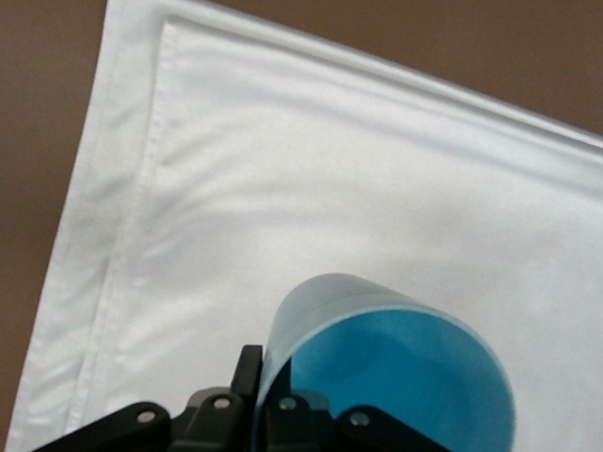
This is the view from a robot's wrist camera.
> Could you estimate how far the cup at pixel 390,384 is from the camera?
20.0 cm
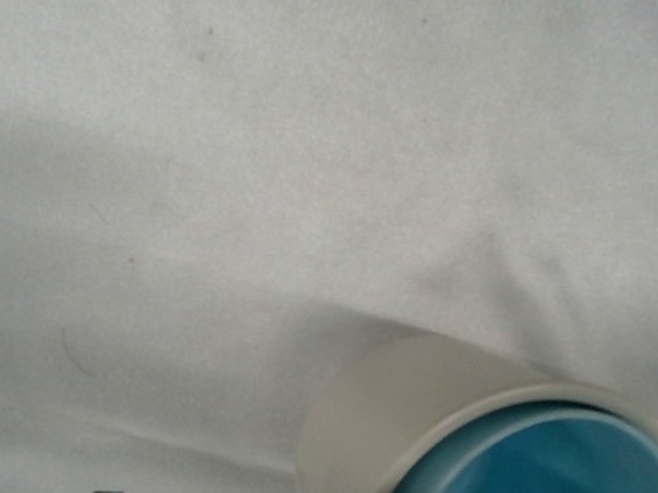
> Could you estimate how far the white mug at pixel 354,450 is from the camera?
18.5 cm
